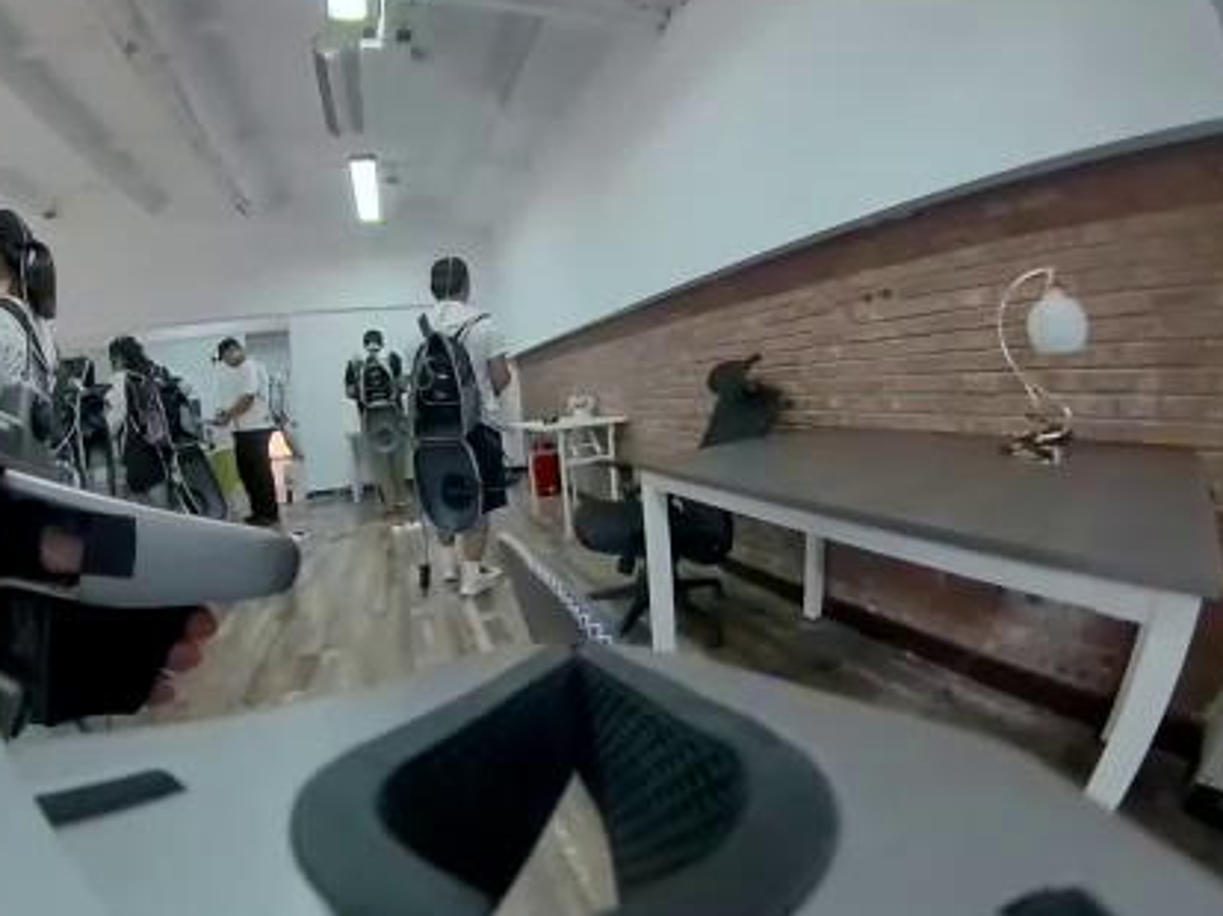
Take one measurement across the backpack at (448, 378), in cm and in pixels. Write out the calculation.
Real span ≈ 45.3 cm
Edges: (447, 436), (450, 333)
Span in the image = √((450 − 447)² + (436 − 333)²) = 103 px
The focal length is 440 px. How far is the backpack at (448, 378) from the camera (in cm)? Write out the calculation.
Depth = focal length × real span ÷ span in the image = 440 × 45.3 ÷ 103 = 193.5 cm
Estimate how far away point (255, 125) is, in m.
2.683
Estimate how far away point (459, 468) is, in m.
1.931
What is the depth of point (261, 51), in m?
1.975
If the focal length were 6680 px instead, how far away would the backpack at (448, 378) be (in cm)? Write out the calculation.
Depth = focal length × real span ÷ span in the image = 6680 × 45.3 ÷ 103 = 2937.9 cm
